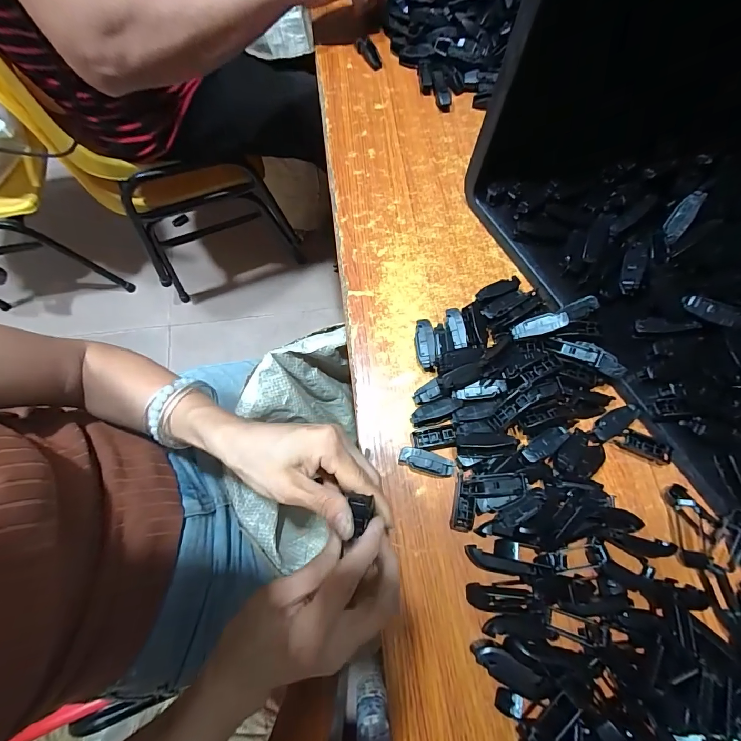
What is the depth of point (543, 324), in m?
0.34
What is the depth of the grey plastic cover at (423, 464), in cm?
32.8
